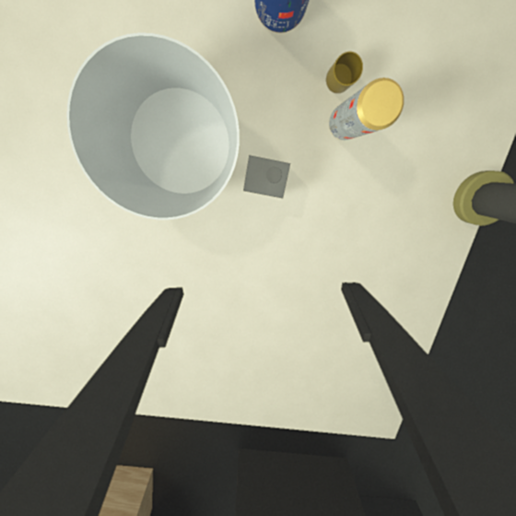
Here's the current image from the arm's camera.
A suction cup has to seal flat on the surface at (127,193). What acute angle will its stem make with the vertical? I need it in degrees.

80

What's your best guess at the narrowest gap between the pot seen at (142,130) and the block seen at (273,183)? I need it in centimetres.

2

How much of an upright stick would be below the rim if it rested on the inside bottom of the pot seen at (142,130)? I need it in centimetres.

12

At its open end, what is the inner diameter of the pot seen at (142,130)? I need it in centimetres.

20

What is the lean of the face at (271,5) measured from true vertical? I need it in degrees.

0

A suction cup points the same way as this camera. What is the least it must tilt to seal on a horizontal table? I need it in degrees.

18

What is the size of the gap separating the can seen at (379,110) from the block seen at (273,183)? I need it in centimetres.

8

